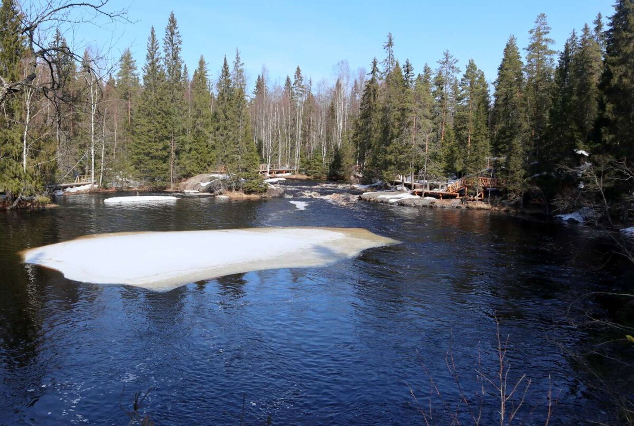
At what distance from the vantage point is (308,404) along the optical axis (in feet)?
27.6

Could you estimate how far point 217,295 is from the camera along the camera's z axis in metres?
14.5

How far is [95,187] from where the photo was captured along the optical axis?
48.9 m

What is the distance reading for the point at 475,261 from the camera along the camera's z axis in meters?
20.2

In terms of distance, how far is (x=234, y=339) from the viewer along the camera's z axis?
36.6 feet

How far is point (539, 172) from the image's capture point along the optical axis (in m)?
38.7

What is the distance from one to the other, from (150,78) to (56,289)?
181 ft

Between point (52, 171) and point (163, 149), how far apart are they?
1746 centimetres

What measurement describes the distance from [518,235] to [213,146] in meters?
43.4

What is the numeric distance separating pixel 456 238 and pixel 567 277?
27.6ft

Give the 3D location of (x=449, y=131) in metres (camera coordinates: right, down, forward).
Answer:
(17.48, -10.71, 57.12)

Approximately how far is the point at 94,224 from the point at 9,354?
18355 millimetres

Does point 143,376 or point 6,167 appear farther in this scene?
point 6,167

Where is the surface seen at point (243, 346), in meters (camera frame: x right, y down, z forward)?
(-1.83, 3.32, 10.72)

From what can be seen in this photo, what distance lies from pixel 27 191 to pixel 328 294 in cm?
2780

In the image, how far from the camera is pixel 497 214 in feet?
126

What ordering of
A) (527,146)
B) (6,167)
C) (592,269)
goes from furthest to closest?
(527,146), (6,167), (592,269)

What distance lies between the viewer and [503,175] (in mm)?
41094

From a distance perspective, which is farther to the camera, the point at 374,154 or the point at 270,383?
the point at 374,154

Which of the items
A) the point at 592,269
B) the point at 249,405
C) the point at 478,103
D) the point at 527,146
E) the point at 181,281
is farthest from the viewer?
the point at 478,103

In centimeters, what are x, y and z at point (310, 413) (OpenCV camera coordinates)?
(-11, 376, 813)

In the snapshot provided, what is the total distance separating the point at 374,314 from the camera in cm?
1331

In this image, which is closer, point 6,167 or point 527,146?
point 6,167
